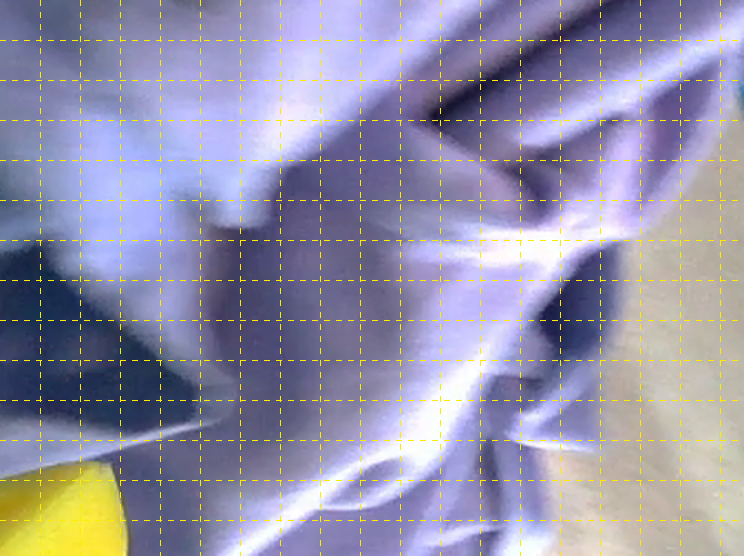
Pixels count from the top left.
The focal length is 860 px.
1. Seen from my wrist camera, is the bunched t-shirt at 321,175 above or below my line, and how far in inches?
Up: 0.5 inches
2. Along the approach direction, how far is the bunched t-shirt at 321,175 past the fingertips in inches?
2.3 inches
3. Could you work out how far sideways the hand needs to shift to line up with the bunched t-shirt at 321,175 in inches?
Left: 0.8 inches
